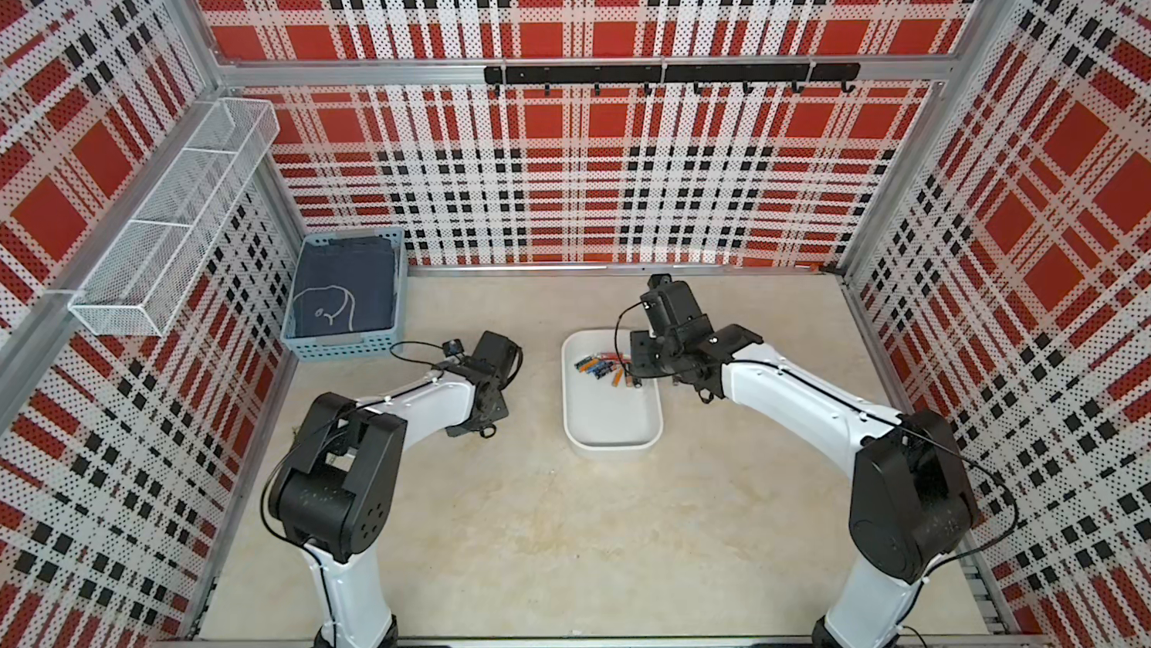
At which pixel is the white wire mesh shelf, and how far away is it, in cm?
(144, 277), 70.3 cm
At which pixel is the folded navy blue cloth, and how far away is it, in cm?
(343, 287), 109.5 cm
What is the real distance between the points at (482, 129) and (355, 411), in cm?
64.8
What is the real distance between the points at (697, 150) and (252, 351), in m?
0.913
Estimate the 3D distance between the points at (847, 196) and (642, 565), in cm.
82.5
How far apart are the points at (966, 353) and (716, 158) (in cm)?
54.1
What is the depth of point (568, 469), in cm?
94.2
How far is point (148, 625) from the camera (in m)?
0.771
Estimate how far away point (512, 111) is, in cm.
99.6
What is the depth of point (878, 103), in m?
0.979
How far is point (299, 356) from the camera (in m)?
1.071
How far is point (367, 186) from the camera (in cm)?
112.1
